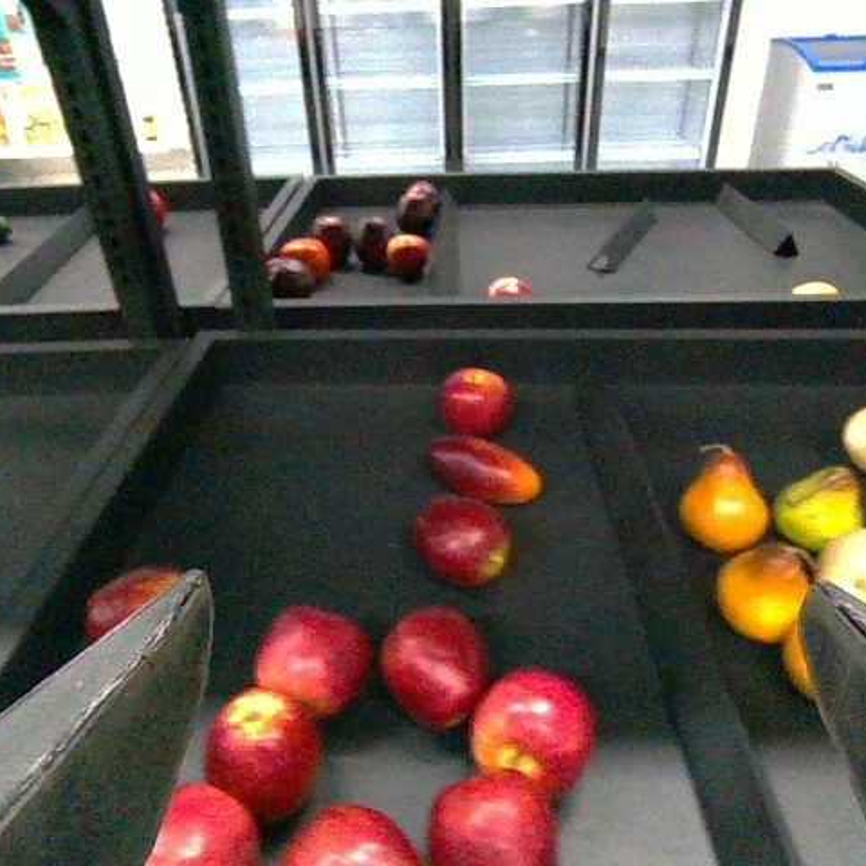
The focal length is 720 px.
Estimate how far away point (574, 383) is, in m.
0.957
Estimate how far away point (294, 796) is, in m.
0.466
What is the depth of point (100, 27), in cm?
78.1
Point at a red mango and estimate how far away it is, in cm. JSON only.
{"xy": [482, 468], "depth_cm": 76.0}
